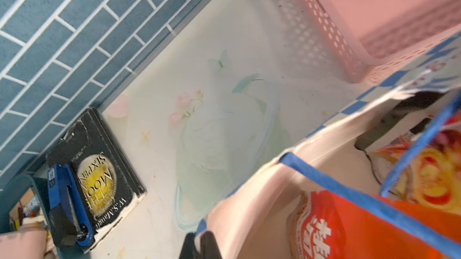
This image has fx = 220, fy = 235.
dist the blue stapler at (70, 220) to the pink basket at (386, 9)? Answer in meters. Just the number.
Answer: 0.588
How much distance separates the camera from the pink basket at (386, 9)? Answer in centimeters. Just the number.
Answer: 32.6
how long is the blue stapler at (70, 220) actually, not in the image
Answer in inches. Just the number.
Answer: 5.6
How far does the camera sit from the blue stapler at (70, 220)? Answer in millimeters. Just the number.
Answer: 369
